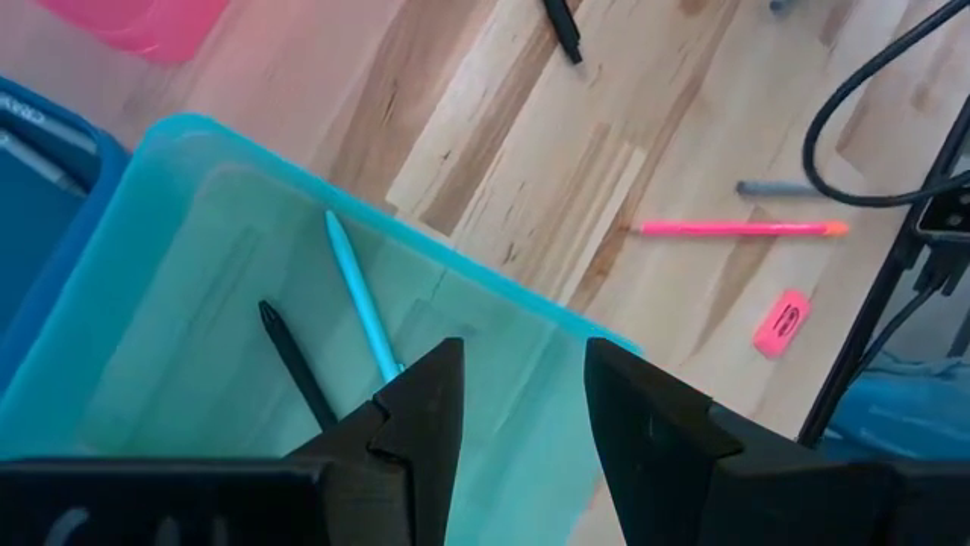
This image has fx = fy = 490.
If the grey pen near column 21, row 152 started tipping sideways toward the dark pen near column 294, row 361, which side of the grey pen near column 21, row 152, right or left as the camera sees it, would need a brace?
right
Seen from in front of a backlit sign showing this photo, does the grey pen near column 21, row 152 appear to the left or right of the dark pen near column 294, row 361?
left
